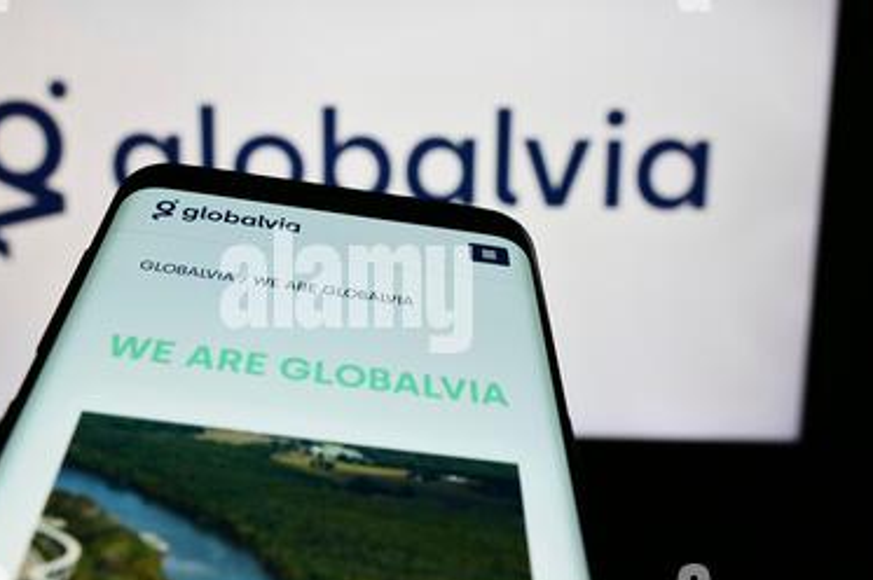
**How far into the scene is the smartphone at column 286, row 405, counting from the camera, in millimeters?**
215 millimeters

